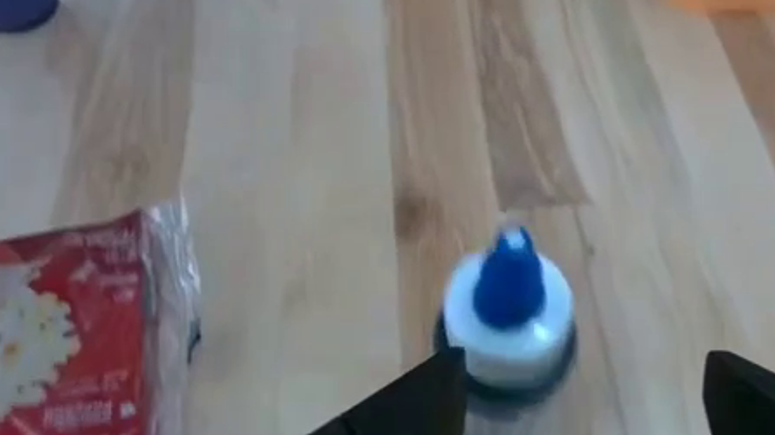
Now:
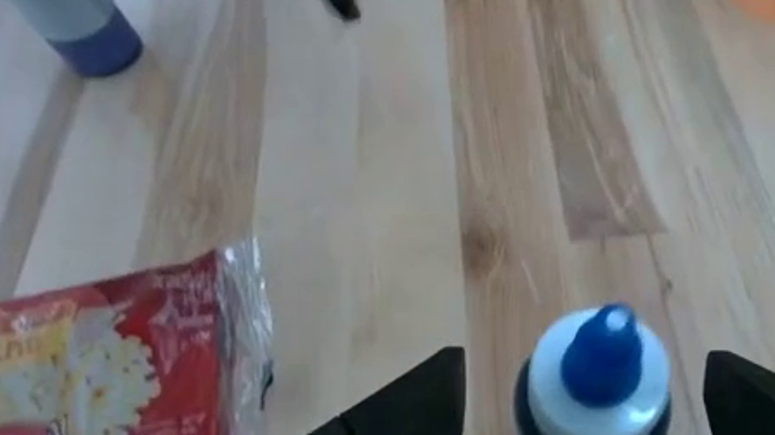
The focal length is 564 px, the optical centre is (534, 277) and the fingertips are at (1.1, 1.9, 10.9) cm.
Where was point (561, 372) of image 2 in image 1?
[472, 300]
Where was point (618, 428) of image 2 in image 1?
[524, 348]
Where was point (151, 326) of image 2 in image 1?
[70, 284]
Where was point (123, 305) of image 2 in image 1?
[39, 263]
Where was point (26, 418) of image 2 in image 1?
out of view
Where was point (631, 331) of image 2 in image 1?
[530, 251]
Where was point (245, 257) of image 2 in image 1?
[172, 218]
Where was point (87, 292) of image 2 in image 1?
out of view
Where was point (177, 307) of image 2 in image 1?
[98, 265]
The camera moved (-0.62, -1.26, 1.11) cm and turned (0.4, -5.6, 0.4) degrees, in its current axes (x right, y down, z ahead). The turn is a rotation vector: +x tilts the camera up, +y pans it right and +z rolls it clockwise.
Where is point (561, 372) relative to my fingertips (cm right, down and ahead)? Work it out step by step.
In image 1: (472, 300)
Lens distortion: small
Corrected for the turn = (472, 300) rotated by (-0.4, 5.6, -0.4) degrees = (528, 304)
Parallax in y = 304 − 372 = -68 px
Pixels from centre = 304 − 277 = 27 px
Depth = (focal length × move down − pixels from centre × move ahead) / parallax = (564 × (-1.26) − 27 × 1.11) / (-68) = (-710.64 − 29.97) / (-68) = -740.61 / (-68) = 10.9 cm
Right of the camera = (x − centre x) × depth / focal length = (561 − 534) × 10.9 / 564 = 0.5 cm
Down from the camera = (y − centre y) × depth / focal length = (372 − 277) × 10.9 / 564 = 1.8 cm
Offset = (right, down, depth) − fingertips = (0.5, 1.8, 10.9) − (1.1, 1.9, 10.9) = (-0.6, -0.1, 0.0) cm
Would closing now pinch that exact spot? yes
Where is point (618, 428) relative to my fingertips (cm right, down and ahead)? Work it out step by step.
In image 1: (524, 348)
Lens distortion: small
Corrected for the turn = (524, 348) rotated by (-0.4, 5.6, -0.4) degrees = (580, 352)
Parallax in y = 352 − 428 = -76 px
Pixels from centre = 352 − 277 = 75 px
Depth = (focal length × move down − pixels from centre × move ahead) / parallax = (564 × (-1.26) − 75 × 1.11) / (-76) = (-710.64 − 83.25) / (-76) = -793.89 / (-76) = 10.4 cm
Right of the camera = (x − centre x) × depth / focal length = (618 − 534) × 10.4 / 564 = 1.5 cm
Down from the camera = (y − centre y) × depth / focal length = (428 − 277) × 10.4 / 564 = 2.8 cm
Offset = (right, down, depth) − fingertips = (1.5, 2.8, 10.4) − (1.1, 1.9, 10.9) = (0.4, 0.9, -0.5) cm
Would closing now pinch that exact spot? yes
